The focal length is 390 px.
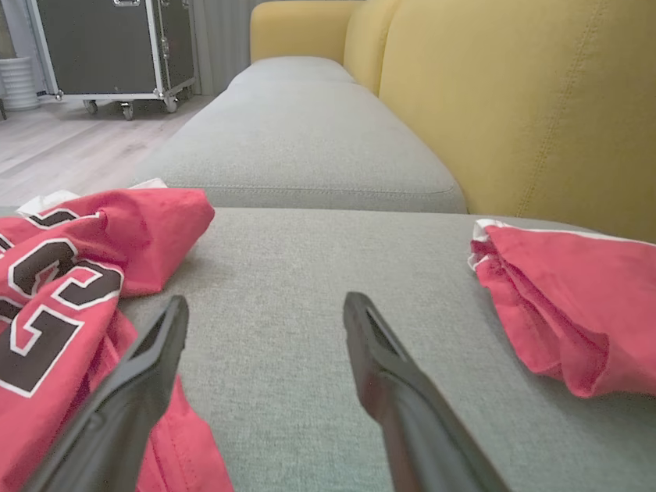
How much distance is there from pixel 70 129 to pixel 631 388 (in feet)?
8.94

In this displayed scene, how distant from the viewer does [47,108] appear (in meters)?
2.73

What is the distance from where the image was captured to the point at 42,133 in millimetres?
2077

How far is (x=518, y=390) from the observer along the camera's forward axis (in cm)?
21.6

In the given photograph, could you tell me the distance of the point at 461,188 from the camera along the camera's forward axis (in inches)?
27.65

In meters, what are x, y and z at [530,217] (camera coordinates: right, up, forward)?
(0.278, 0.038, 0.589)

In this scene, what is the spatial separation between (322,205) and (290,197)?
50mm

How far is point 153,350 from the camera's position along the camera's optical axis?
0.265ft

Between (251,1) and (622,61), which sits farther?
(251,1)

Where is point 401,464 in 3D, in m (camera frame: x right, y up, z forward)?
(0.013, -0.039, 0.069)

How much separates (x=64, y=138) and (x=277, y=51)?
144.1 cm

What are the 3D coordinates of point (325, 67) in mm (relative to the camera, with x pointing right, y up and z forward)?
(-21, 891, 2012)

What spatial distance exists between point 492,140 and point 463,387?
509 millimetres

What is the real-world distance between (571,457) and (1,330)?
293 millimetres

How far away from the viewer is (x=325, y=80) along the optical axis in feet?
5.14

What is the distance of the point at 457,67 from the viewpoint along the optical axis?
2.611 ft

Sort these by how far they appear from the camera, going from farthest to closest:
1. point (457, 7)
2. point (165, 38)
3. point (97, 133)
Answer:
point (165, 38) → point (97, 133) → point (457, 7)

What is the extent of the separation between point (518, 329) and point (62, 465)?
23.9 cm

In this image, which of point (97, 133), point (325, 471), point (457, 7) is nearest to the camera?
point (325, 471)

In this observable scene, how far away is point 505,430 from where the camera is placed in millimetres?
192

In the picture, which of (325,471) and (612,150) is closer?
(325,471)

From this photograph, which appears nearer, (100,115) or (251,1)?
(100,115)

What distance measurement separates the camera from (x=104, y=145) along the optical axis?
6.230 feet
